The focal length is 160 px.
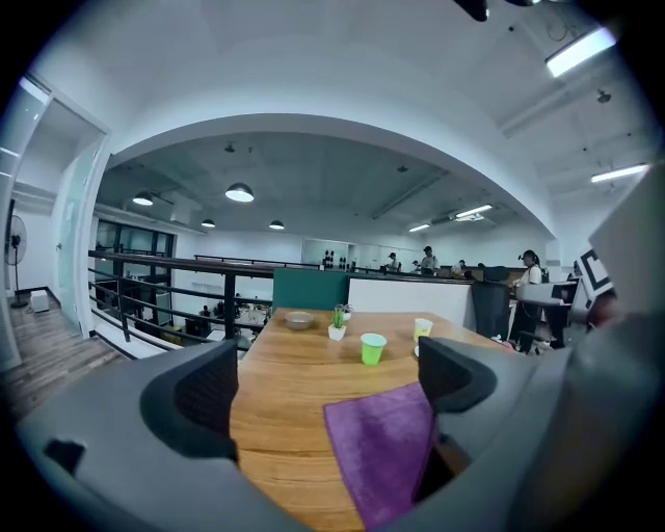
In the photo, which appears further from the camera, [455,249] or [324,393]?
[455,249]

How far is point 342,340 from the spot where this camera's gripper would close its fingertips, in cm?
50.0

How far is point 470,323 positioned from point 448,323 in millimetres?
590

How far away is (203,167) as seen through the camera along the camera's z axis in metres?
2.821

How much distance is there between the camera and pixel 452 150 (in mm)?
1086

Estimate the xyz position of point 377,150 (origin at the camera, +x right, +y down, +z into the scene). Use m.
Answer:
(0.894, -2.181, 2.498)

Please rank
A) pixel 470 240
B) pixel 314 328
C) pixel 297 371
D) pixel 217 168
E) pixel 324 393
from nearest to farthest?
pixel 324 393 → pixel 297 371 → pixel 314 328 → pixel 217 168 → pixel 470 240

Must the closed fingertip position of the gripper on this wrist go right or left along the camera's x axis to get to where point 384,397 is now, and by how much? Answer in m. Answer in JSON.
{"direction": "right", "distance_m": 0.114}

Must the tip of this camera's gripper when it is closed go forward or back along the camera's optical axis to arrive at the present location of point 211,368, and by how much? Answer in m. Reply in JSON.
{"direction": "back", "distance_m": 0.045}

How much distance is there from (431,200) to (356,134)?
3920 millimetres

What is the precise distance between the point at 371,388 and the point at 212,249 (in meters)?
6.641

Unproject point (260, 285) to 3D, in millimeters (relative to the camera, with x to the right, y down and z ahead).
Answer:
(-2406, 685, 5091)

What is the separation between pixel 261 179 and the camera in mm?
3555

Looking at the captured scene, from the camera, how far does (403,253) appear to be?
557.4 cm

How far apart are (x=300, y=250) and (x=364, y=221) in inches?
98.00

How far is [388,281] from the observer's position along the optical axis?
93.4 centimetres

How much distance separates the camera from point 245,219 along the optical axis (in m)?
5.106

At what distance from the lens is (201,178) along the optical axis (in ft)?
10.470

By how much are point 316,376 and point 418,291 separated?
0.894 metres

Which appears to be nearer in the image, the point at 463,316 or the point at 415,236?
the point at 463,316

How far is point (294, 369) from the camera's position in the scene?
0.363 metres

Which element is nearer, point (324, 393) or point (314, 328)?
point (324, 393)

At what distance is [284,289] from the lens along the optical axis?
2.952 ft

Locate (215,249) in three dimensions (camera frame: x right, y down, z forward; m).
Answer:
(-4.298, -0.580, 5.092)

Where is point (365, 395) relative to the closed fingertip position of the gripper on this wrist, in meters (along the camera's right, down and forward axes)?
(0.070, 0.238, 0.177)

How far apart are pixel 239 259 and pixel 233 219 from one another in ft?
4.800

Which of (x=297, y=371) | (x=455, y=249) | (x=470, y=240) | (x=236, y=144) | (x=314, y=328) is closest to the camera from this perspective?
(x=297, y=371)
